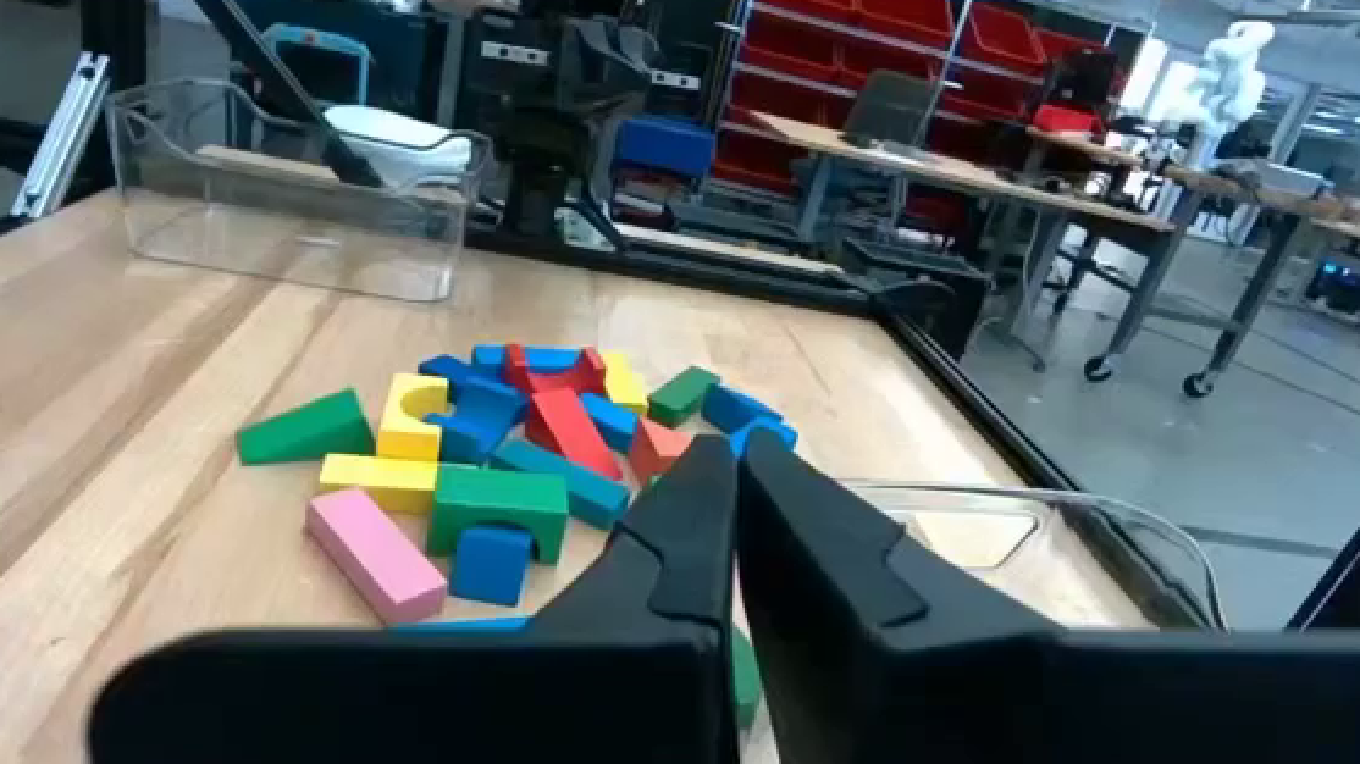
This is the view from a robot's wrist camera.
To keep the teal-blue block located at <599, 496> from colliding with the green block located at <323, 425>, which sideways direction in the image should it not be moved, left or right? left
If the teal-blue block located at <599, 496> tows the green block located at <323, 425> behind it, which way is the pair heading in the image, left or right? right
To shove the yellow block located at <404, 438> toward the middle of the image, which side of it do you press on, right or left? left
